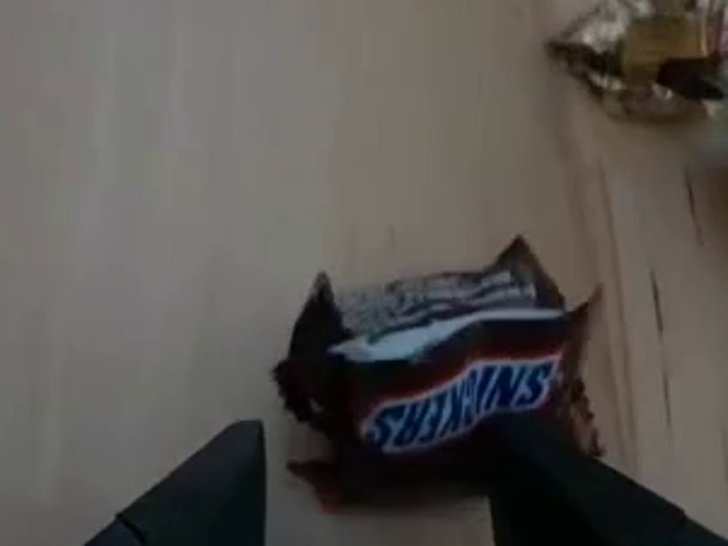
Can you tell me whether the wrapper seen at <555, 349> or the spot at pixel <376, 73> is closer to the camera? Answer: The wrapper seen at <555, 349>
Can you tell me whether the spot at pixel <610, 411> or the spot at pixel <361, 320> is closer to the camera? Answer: The spot at pixel <361, 320>
Say the depth of the spot at pixel <414, 513>. Answer: 11.4 centimetres
Along the viewing direction, how far away is the spot at pixel <289, 494>? Answer: 11.1 centimetres
Quick one: depth of the spot at pixel <434, 409>? Answer: 9.9 centimetres
